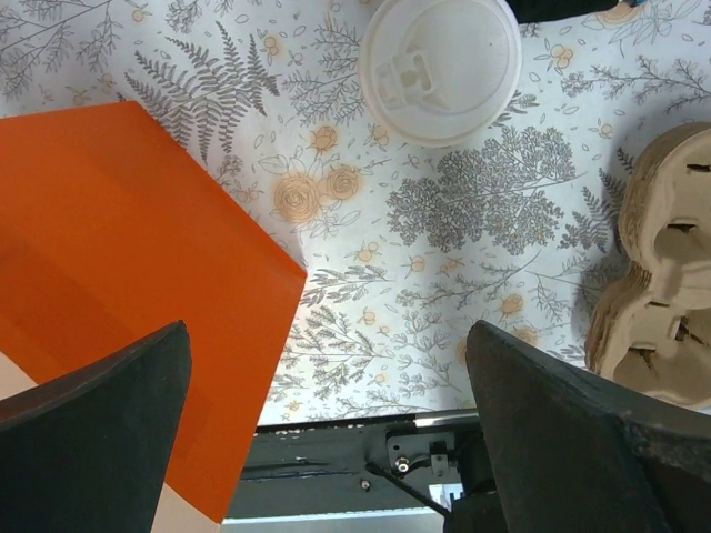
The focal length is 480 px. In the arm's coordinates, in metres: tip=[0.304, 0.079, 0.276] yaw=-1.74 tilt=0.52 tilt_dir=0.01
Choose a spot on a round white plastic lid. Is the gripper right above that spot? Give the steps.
Round white plastic lid: at (441, 44)
Spot straight below the gripper: (364, 177)
Error right in the picture ≈ 0.044 m
Error up in the picture ≈ 0.092 m
Picture right, in the arm's axes = (cos(yaw), sin(yaw)) = (cos(-1.74), sin(-1.74)) = (-0.168, -0.986)
Picture up, in the arm's axes = (-sin(yaw), cos(yaw)) = (0.986, -0.168)
Move = error right · picture right + error up · picture up = 0.044 · (-0.168, -0.986) + 0.092 · (0.986, -0.168) = (0.083, -0.059) m
New position = tip + move = (0.304, 0.079) + (0.083, -0.059) = (0.387, 0.020) m
Length of the move = √(0.083² + (-0.059)²) = 0.102 m
Lined up (within 0.02 m)? 0.102 ≥ 0.02, so no
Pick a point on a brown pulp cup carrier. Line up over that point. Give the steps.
Brown pulp cup carrier: at (709, 202)
Spot straight below the gripper: (364, 177)
Error right in the picture ≈ 0.257 m
Error up in the picture ≈ -0.010 m
Picture right, in the arm's axes = (cos(yaw), sin(yaw)) = (cos(-1.74), sin(-1.74)) = (-0.168, -0.986)
Picture up, in the arm's axes = (-sin(yaw), cos(yaw)) = (0.986, -0.168)
Move = error right · picture right + error up · picture up = 0.257 · (-0.168, -0.986) + (-0.010) · (0.986, -0.168) = (-0.053, -0.252) m
New position = tip + move = (0.304, 0.079) + (-0.053, -0.252) = (0.251, -0.173) m
Length of the move = √((-0.053)² + (-0.252)²) = 0.258 m
Lined up before the move (within 0.02 m)? 0.258 ≥ 0.02, so no
